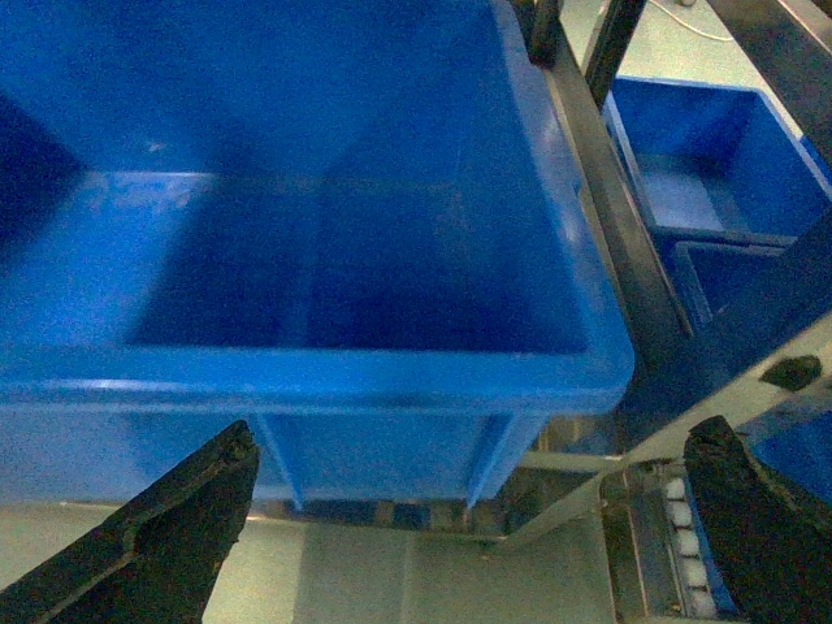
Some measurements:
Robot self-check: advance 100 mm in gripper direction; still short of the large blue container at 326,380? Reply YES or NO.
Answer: NO
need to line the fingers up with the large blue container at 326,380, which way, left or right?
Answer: left
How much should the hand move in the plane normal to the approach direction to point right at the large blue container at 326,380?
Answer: 42 mm to the left; 31 mm down
